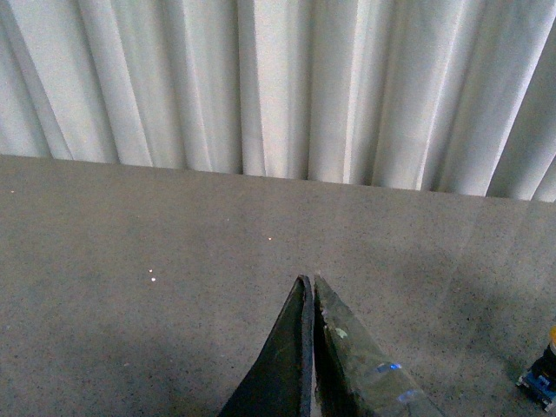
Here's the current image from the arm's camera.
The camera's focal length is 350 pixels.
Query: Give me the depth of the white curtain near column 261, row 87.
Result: roughly 57.8 cm
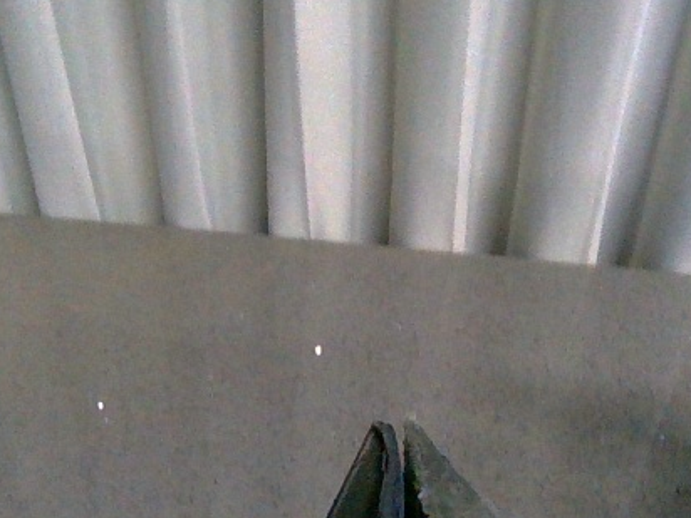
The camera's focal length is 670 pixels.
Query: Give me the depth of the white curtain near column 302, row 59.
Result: roughly 61.4 cm
